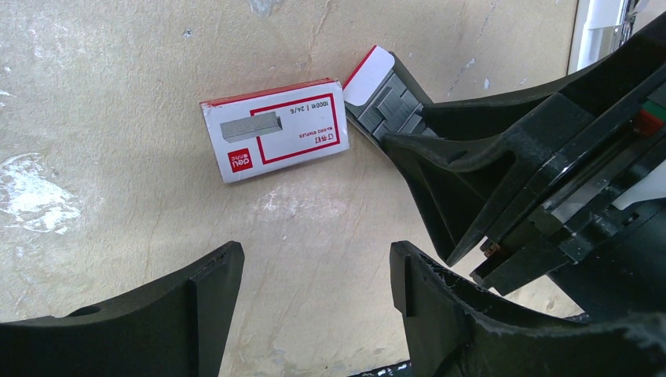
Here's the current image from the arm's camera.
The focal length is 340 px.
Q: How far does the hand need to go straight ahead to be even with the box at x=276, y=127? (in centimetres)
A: Roughly 5.2cm
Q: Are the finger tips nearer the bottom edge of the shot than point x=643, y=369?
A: No
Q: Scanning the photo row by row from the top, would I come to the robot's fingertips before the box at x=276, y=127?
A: No
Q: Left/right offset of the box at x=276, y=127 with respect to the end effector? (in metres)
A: 0.022m left
